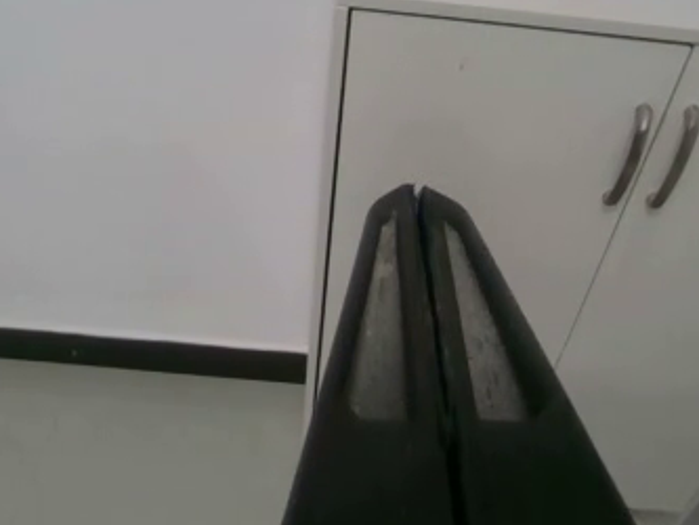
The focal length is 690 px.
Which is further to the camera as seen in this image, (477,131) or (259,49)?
(259,49)

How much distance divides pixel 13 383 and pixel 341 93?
2.593 feet

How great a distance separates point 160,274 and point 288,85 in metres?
0.332

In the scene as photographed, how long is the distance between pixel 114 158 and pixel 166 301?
230 mm

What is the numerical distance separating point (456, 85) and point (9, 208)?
635 mm

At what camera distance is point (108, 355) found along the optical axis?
1.010 metres

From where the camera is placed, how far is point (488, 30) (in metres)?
0.416

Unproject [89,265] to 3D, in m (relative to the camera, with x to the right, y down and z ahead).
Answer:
(-0.342, 0.003, 0.906)

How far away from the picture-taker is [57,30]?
691mm

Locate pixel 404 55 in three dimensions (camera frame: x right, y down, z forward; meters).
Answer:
(0.033, -0.129, 0.425)

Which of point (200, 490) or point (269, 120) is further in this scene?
point (200, 490)

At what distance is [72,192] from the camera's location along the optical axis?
2.705 feet

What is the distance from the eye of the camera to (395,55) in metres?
0.425

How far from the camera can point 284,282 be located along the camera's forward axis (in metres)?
0.915

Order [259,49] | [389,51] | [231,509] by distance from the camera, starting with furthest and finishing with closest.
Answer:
[231,509]
[259,49]
[389,51]

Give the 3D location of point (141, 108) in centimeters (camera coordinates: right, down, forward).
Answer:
(-22.7, -16.9, 74.7)

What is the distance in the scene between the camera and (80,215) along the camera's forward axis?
84.9cm

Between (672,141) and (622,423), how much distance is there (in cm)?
33.2

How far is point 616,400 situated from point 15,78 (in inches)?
27.48

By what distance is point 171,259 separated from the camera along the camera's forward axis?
89.3 cm

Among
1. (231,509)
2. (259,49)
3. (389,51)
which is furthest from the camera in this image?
(231,509)

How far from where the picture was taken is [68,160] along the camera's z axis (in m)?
0.797
